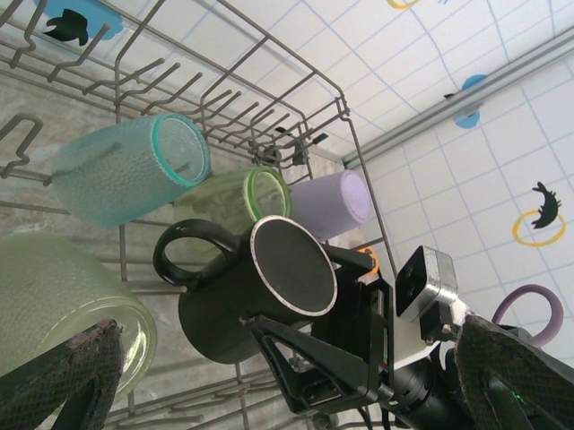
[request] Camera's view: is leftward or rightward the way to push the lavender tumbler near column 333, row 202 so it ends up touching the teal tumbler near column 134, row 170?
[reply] leftward
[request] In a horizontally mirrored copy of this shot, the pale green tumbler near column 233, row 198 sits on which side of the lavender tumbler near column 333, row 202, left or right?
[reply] right
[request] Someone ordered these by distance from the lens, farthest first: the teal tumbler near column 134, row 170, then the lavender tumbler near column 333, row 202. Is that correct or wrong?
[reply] wrong
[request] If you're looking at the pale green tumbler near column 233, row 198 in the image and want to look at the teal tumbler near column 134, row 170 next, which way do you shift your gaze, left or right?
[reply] left
